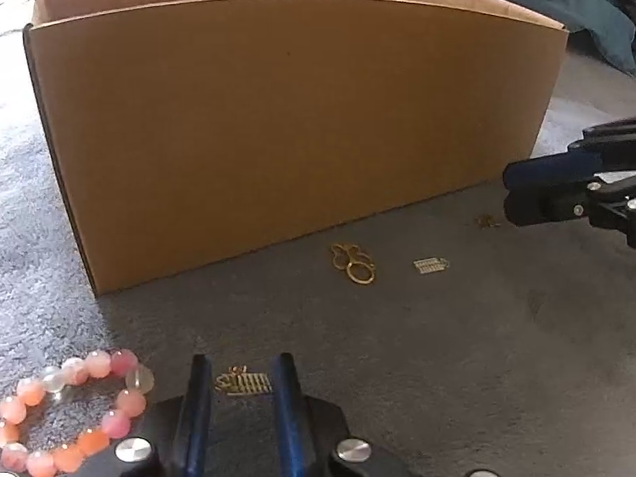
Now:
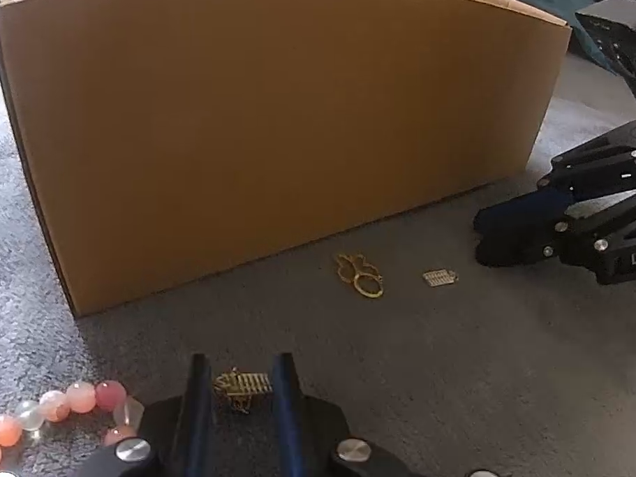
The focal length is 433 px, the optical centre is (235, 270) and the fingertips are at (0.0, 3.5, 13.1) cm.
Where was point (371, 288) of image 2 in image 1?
[362, 276]
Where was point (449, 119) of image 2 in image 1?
[448, 122]
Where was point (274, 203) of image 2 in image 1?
[277, 198]
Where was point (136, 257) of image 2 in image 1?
[152, 244]
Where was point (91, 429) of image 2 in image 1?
[106, 391]
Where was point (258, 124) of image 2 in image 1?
[263, 131]
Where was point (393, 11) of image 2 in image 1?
[398, 24]
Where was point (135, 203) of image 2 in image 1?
[152, 199]
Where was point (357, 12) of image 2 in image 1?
[364, 26]
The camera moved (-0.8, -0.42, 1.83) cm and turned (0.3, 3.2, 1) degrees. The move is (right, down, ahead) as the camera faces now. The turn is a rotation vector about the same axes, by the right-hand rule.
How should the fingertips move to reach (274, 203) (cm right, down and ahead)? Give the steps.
Same point in image 1: (277, 198)
Lens distortion: small
With the camera's turn undone = (277, 198) rotated by (-0.3, -3.2, -1) degrees = (251, 200)
Disparity in x = 251 - 274 = -23 px
Pixels from centre = 251 - 235 = 16 px
Depth = (focal length × move right - pixels from centre × move ahead) / disparity = (433 × (-0.8) - 16 × 1.83) / (-23) = (-346.4 - 29.28) / (-23) = -375.68 / (-23) = 16.3 cm
Right of the camera = (x - centre x) × depth / focal length = (274 - 235) × 16.3 / 433 = 1.5 cm
Down from the camera = (y - centre y) × depth / focal length = (203 - 270) × 16.3 / 433 = -2.5 cm
From the fingertips = (right, down, depth) - fingertips = (1.5, -2.5, 16.3) - (0.0, 3.5, 13.1) = (1.5, -6.0, 3.2) cm
Is that point where the fingertips would close? no
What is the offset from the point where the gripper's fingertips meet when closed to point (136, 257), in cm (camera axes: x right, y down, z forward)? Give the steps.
Same point in image 1: (152, 244)
Lens distortion: small
With the camera's turn undone = (152, 244) rotated by (-0.3, -3.2, -1) degrees = (126, 248)
Disparity in x = 126 - 136 = -10 px
Pixels from centre = 126 - 235 = -109 px
Depth = (focal length × move right - pixels from centre × move ahead) / disparity = (433 × (-0.8) - (-109) × 1.83) / (-10) = (-346.4 - (-199.47)) / (-10) = -146.93 / (-10) = 14.7 cm
Right of the camera = (x - centre x) × depth / focal length = (136 - 235) × 14.7 / 433 = -3.4 cm
Down from the camera = (y - centre y) × depth / focal length = (257 - 270) × 14.7 / 433 = -0.4 cm
From the fingertips = (right, down, depth) - fingertips = (-3.4, -0.4, 14.7) - (0.0, 3.5, 13.1) = (-3.4, -3.9, 1.6) cm
Is that point where the fingertips would close? no
